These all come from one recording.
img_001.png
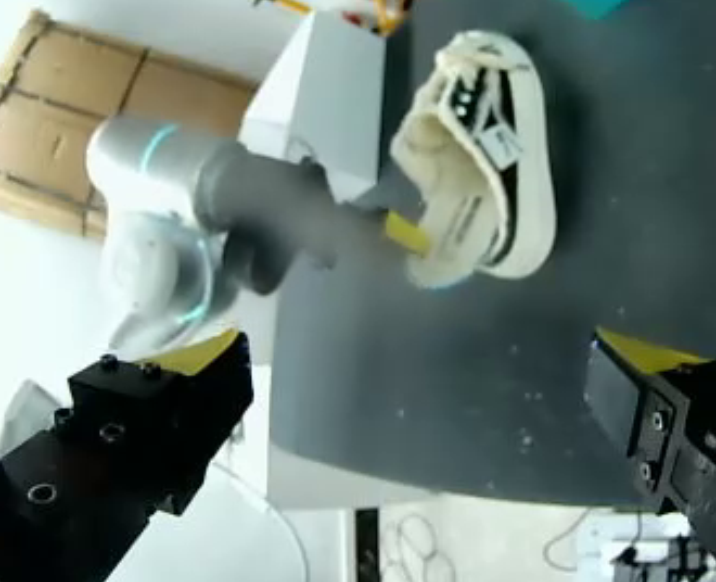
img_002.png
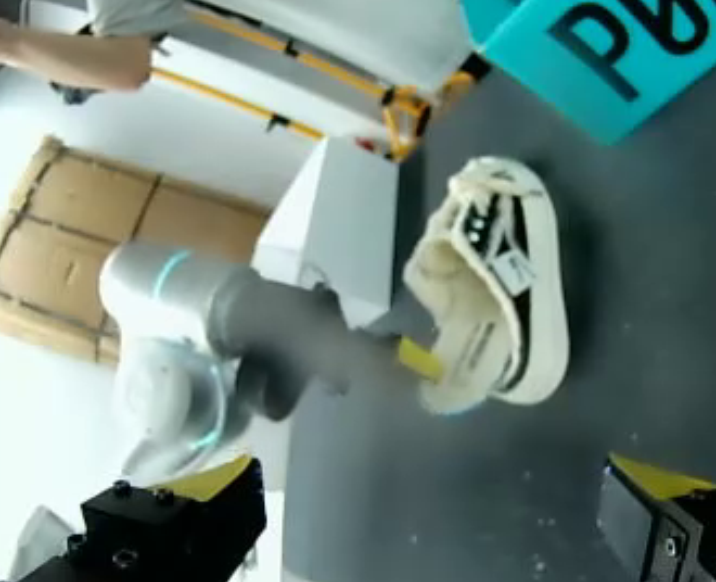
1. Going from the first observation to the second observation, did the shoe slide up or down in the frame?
Down
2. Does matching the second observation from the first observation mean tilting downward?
No
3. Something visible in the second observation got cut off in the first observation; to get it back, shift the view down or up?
Up
